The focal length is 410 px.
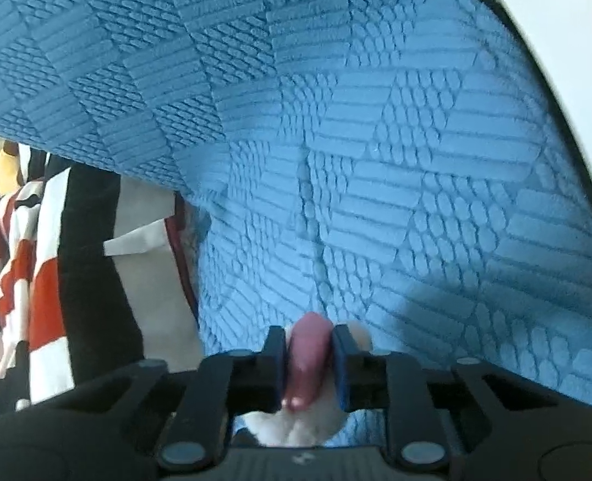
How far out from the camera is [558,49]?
162mm

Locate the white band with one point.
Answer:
(292, 427)

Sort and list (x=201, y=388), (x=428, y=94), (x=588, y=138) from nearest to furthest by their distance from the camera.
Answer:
1. (x=201, y=388)
2. (x=588, y=138)
3. (x=428, y=94)

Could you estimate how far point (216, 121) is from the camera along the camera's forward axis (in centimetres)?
36.0

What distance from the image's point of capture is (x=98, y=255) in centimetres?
40.6

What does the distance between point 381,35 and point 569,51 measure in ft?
0.45

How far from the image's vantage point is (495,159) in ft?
0.62

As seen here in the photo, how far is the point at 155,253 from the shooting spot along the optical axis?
42.0cm

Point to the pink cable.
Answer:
(306, 364)

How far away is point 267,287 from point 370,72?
186 millimetres

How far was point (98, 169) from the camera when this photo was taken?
1.466ft

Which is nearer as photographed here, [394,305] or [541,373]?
[541,373]

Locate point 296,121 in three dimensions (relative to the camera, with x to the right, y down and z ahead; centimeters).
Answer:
(0.0, -9.9, 33.0)

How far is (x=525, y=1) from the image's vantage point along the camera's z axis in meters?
0.18

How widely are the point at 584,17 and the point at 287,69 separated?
0.22 m

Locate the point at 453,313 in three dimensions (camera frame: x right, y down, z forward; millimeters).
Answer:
(81, 38, 197)

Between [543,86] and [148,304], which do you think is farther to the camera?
[148,304]

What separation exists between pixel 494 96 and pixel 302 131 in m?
0.17

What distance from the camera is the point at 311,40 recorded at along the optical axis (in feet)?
0.92
